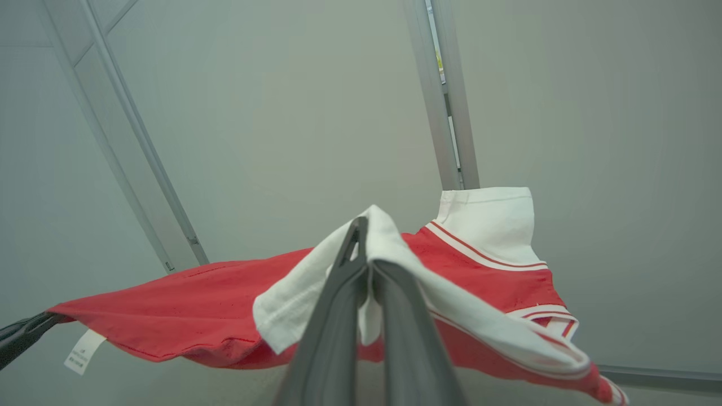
**Question:** how far away is pixel 169,50 from the camera in this shot
Reply in plain English.
**Answer:** The picture puts pixel 169,50 at a depth of 72.6 centimetres.

**Question:** Find the distance between pixel 275,172 and the camera. Reply in plain English.
**Answer:** Along the camera's viewing axis, pixel 275,172 is 73.9 centimetres out.

**Question:** At what distance from the camera does pixel 172,195 appear? Reply in plain English.
**Answer:** The camera depth at pixel 172,195 is 95.5 centimetres.

**Question:** Pixel 438,155 and pixel 151,107: which is further from the camera? Reply in plain English.
**Answer:** Seen from the camera, of pixel 438,155 and pixel 151,107 the further one is pixel 151,107.

**Question:** which is nearer, pixel 97,71 or pixel 642,40
Reply in plain English.
**Answer:** For pixel 97,71 versus pixel 642,40, closer to the camera is pixel 642,40.

